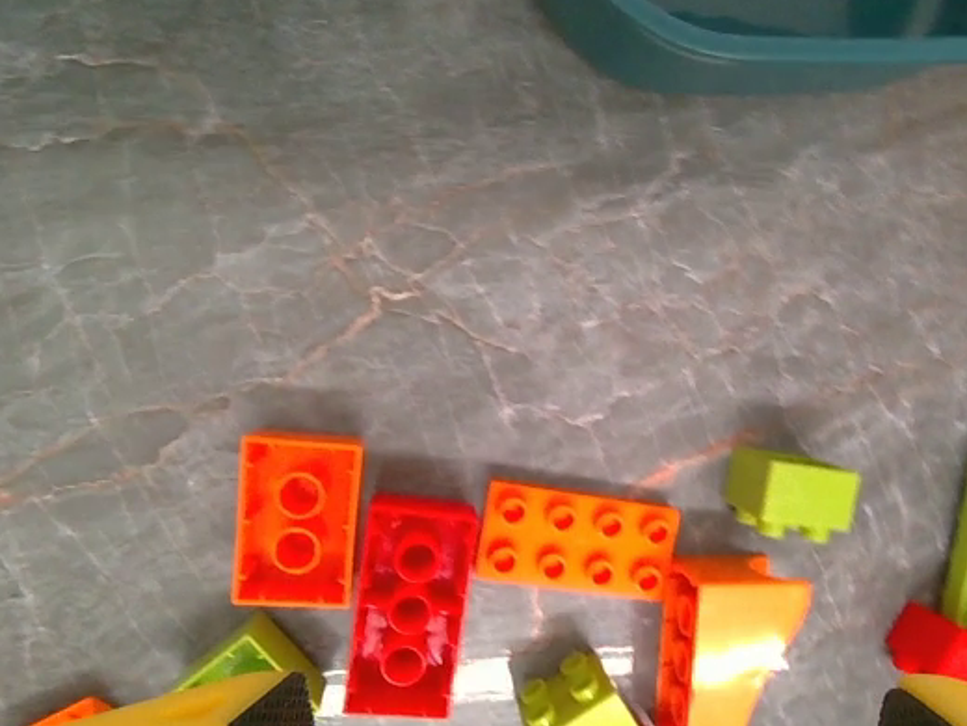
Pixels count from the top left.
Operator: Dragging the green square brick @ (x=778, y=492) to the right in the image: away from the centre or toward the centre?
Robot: away from the centre
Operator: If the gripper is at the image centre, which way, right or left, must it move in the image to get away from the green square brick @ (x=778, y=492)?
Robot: left
